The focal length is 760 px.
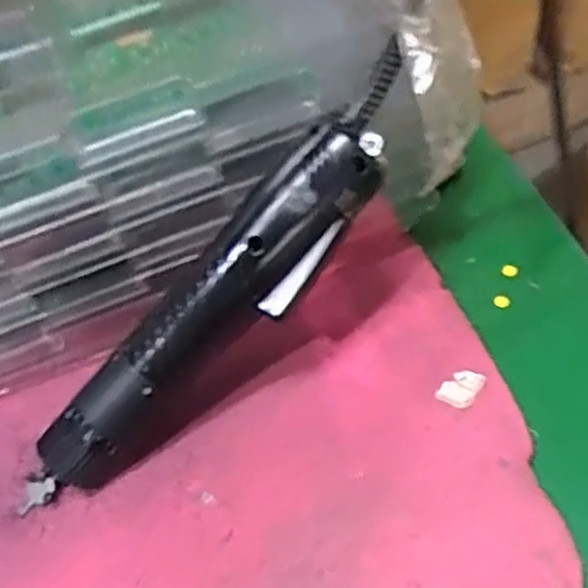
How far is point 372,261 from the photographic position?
41.0cm

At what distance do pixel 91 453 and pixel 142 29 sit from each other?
195mm

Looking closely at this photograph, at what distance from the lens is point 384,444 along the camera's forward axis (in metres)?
0.343

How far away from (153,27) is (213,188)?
0.257 feet

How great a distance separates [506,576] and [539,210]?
0.699 ft

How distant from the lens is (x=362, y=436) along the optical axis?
0.348 metres

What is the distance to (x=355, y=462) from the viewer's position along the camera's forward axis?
0.340m

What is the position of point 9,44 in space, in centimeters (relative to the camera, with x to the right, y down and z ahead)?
(-12.4, -10.5, 38.4)

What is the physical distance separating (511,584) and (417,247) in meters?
0.188

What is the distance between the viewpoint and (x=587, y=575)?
30.3 cm

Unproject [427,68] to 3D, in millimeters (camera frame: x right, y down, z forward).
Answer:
(53, -83, 314)

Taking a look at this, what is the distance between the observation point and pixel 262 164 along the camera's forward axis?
358mm

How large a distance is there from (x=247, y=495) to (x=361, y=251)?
146 millimetres

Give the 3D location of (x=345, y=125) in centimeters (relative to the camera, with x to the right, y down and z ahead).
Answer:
(2.3, -6.6, 33.7)

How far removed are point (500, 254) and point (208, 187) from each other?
0.526ft

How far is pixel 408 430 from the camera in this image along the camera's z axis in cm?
34.6

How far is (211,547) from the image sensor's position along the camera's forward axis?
328 mm

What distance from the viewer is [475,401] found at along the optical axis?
0.352 metres
